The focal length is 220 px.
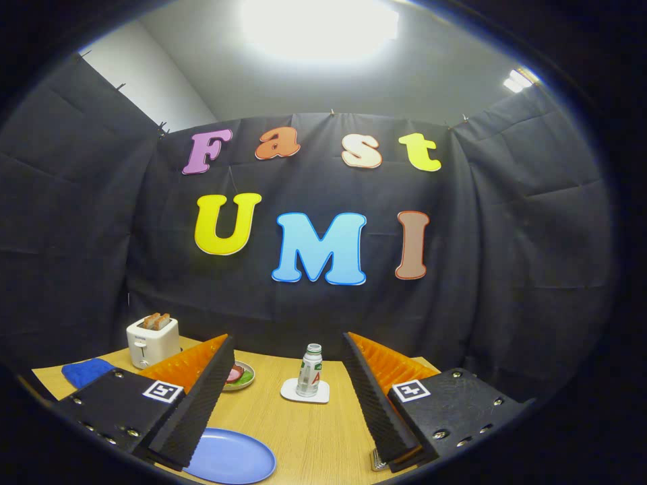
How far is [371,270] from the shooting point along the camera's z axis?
836mm

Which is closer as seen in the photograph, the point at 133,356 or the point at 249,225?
the point at 133,356

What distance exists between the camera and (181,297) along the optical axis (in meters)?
0.828

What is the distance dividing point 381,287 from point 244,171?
84.0cm

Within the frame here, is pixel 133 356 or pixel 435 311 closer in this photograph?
pixel 133 356

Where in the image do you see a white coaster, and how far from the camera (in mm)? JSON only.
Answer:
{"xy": [292, 391], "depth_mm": 483}

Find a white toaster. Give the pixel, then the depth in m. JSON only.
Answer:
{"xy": [152, 341], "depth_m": 0.425}

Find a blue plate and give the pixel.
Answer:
(232,459)

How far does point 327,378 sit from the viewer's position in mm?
601

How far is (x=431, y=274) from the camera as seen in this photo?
830 millimetres

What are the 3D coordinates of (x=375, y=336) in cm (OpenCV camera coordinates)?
(21.4, 41.5, 78.0)

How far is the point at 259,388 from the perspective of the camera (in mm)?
475

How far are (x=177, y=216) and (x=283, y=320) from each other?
76.7cm

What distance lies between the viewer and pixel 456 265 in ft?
2.733

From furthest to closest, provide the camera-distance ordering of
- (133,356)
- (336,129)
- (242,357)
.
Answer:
(336,129), (242,357), (133,356)

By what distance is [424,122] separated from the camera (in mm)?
996

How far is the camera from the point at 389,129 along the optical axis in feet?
3.217

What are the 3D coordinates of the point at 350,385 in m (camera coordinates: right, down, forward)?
(0.104, 0.510, 0.554)

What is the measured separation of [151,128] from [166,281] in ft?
3.897

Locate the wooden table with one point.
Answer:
[313,431]

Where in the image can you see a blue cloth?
(86, 372)

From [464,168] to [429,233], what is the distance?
1.619 ft
